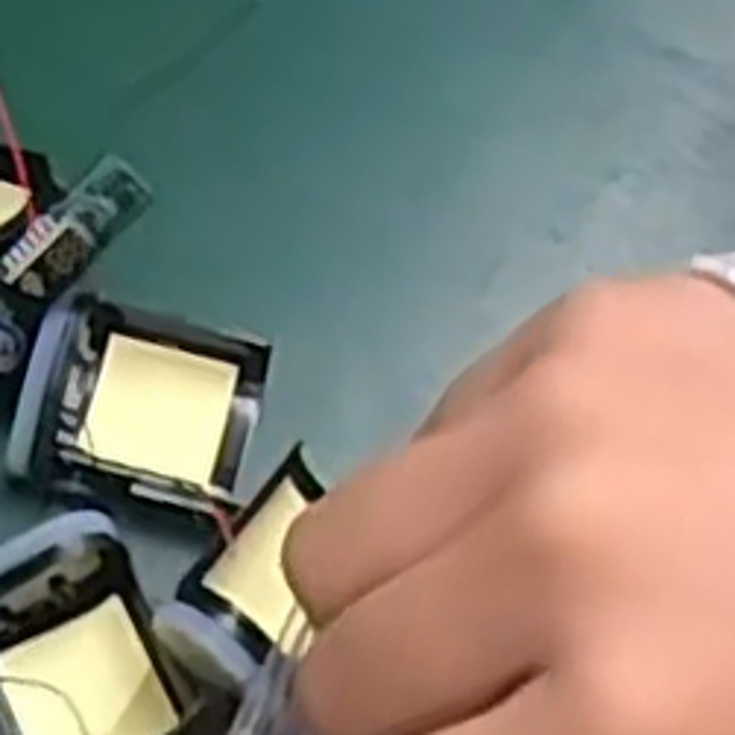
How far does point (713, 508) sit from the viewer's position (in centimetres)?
20.0

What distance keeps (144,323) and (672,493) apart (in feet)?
0.50

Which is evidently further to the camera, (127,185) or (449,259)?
(449,259)

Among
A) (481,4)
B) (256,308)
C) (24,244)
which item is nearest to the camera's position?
(24,244)

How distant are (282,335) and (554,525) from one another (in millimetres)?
153

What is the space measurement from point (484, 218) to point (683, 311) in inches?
5.62

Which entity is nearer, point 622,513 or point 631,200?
point 622,513

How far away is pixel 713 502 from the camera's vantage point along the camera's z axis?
7.88 inches

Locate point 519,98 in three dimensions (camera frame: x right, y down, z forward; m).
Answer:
(0.032, -0.057, 0.376)

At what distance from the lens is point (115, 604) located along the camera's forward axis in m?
0.31

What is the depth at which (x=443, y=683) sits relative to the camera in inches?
8.28

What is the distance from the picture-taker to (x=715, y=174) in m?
0.38

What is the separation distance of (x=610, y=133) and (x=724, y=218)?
29 mm

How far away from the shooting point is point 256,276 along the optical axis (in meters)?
0.35

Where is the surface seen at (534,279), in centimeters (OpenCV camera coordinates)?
(3.3, -1.8, 35.8)

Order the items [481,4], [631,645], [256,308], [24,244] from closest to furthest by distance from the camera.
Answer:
[631,645]
[24,244]
[256,308]
[481,4]

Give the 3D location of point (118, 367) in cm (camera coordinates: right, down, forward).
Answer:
(-4.7, 0.0, 33.5)

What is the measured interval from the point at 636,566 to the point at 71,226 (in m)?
0.14

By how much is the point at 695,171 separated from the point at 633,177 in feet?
0.04

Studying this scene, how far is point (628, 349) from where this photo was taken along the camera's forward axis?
21.5cm

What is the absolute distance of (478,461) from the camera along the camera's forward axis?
214mm

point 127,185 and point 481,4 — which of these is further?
point 481,4

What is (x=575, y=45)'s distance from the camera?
38.4cm
